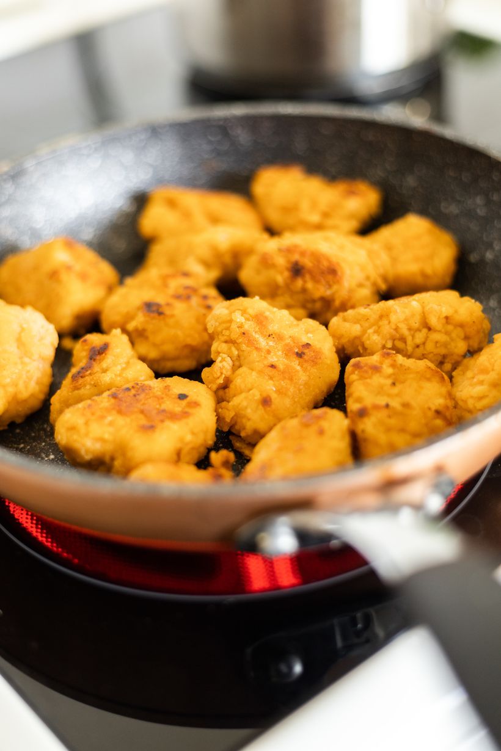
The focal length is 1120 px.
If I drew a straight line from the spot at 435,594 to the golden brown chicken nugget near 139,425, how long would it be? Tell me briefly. ~11.1 cm
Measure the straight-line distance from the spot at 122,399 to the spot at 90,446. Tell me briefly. About 2.3 cm apart.
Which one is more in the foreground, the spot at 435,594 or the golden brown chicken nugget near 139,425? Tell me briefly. The spot at 435,594, by the look of it.
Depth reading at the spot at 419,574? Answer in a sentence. The spot at 419,574 sits about 30.9 cm away.
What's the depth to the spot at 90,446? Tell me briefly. Roughly 35.8 cm from the viewpoint.
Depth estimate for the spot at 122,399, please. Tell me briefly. 37.4 cm, roughly.
